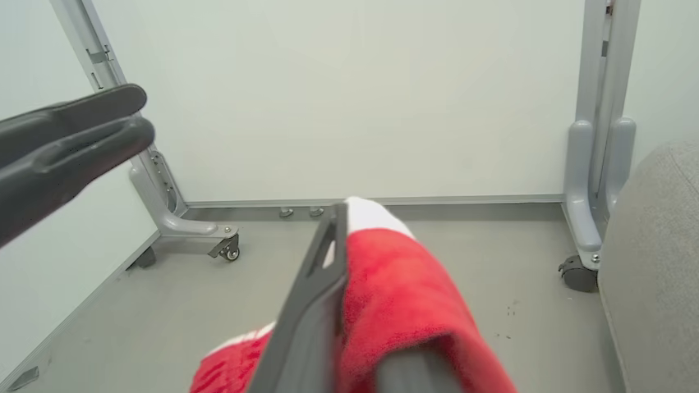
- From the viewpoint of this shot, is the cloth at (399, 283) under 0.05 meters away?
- No
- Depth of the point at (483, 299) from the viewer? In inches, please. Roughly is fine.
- About 28 inches from the camera.
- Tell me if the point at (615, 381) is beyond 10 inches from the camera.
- Yes
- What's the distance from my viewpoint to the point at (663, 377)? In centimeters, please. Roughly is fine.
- Close to 34 centimeters.
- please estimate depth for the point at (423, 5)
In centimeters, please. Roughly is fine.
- It's 68 centimeters away.
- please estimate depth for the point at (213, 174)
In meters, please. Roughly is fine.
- Close to 1.01 meters.
